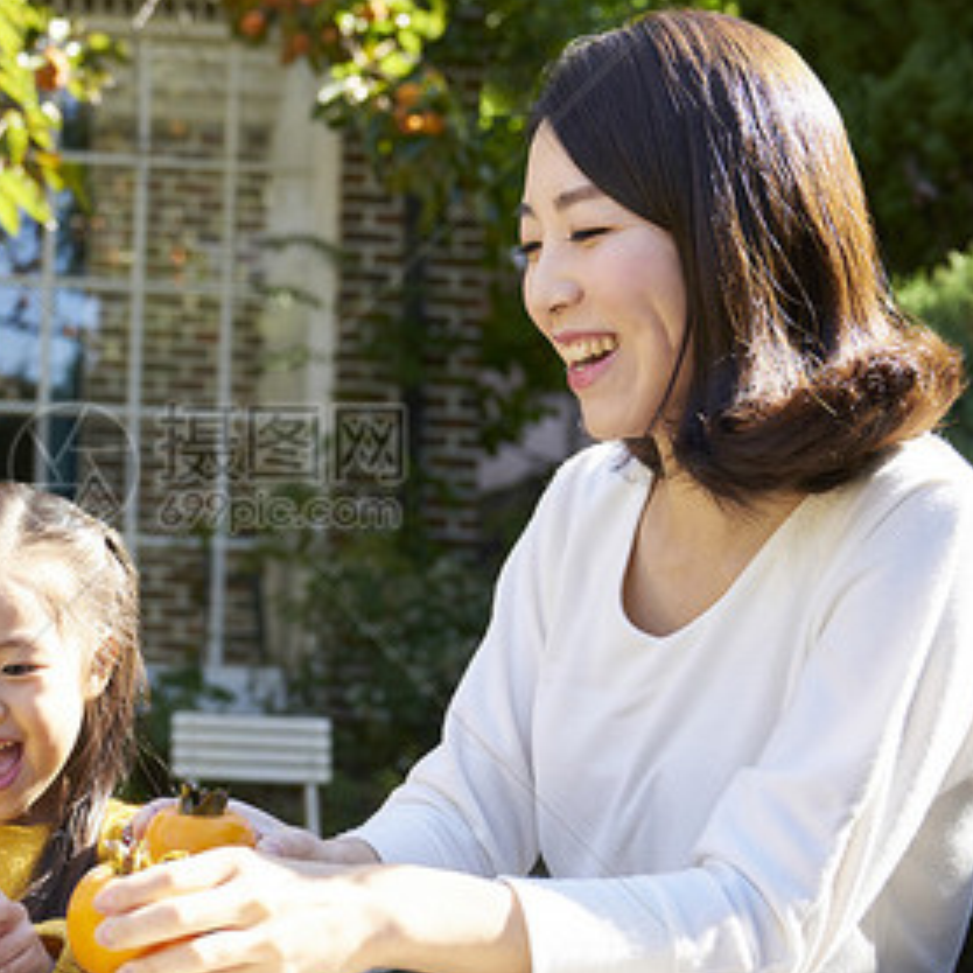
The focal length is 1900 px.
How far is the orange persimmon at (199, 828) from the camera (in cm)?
138.1
